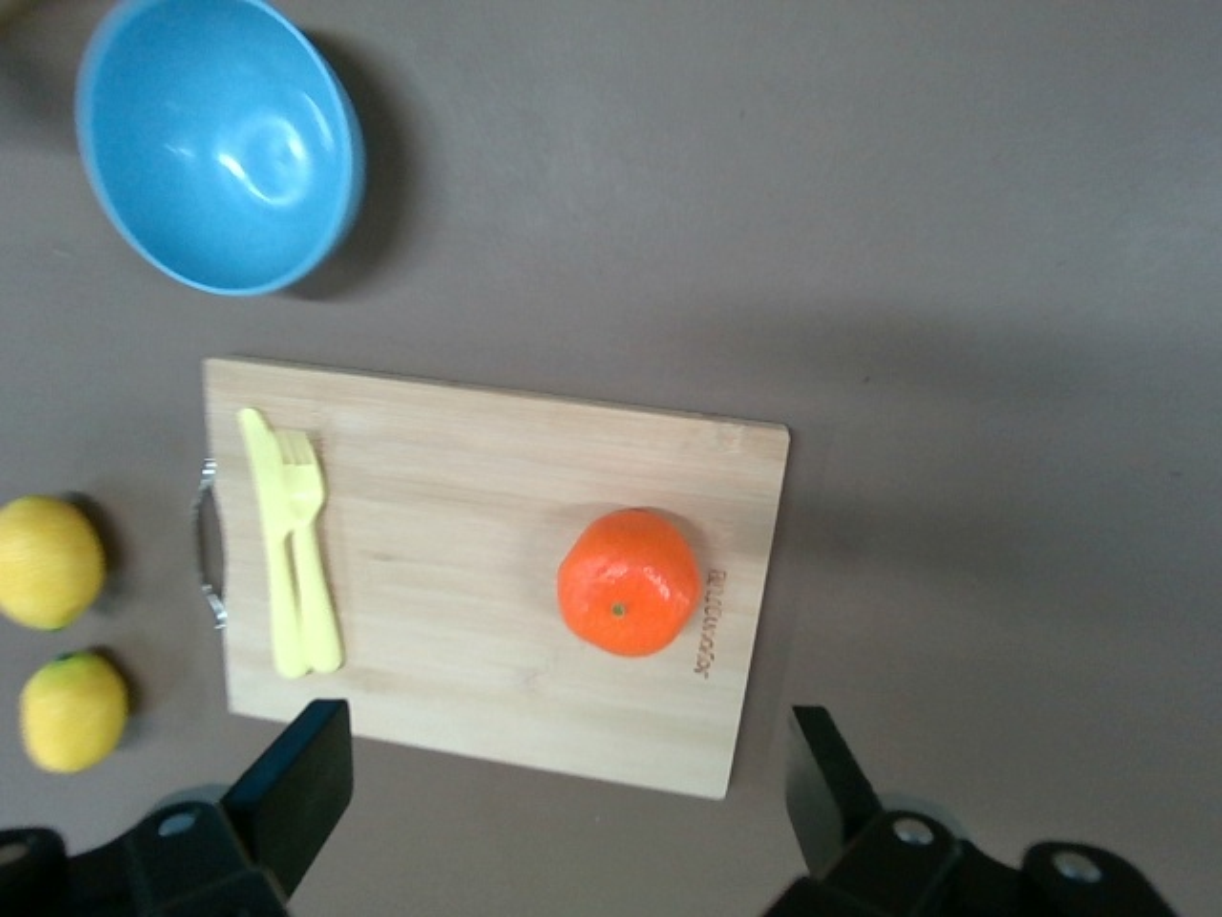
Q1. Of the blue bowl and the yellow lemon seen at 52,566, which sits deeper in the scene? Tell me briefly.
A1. The yellow lemon, I'd say.

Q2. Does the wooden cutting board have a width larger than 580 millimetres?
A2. No

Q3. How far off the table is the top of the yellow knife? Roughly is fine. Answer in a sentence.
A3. Its top is 18 millimetres up.

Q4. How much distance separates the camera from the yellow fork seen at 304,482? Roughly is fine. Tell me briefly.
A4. Close to 425 millimetres.

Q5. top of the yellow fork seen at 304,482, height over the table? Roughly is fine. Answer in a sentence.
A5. Its top is 20 millimetres up.

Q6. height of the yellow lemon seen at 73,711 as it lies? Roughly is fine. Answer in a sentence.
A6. Its top is 41 millimetres up.

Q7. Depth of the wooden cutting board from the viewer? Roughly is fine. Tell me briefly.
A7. Roughly 425 millimetres.

